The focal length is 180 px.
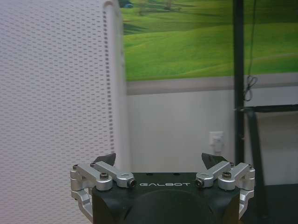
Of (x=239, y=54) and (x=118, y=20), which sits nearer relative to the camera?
(x=118, y=20)

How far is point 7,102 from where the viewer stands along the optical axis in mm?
623

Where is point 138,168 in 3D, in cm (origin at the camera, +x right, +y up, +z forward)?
(-7.3, -34.1, 116.8)

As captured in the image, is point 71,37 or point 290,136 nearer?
point 71,37

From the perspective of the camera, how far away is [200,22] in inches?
42.86

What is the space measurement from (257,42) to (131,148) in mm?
997

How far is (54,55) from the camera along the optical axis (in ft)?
1.994

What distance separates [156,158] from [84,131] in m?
0.639

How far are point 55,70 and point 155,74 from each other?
0.624m

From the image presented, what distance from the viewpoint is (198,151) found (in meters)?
1.154

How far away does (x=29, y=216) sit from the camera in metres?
0.657

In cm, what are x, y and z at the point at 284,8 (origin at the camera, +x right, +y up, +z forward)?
(79.3, 62.6, 107.1)

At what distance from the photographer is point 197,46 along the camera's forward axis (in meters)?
1.100

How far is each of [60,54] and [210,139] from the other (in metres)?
0.930

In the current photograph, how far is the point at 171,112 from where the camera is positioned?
1137 mm

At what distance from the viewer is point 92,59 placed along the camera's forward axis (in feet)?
1.996

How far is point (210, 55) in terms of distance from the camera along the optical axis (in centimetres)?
110.4

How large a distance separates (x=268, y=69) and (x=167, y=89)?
2.038 feet

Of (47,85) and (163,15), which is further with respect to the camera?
(163,15)

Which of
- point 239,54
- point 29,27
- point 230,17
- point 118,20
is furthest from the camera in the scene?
point 230,17

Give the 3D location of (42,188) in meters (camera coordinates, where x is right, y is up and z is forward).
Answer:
(-0.379, -0.261, 0.646)

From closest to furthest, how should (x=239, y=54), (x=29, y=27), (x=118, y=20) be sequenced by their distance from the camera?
(x=29, y=27) < (x=118, y=20) < (x=239, y=54)

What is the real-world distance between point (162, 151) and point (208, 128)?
319mm
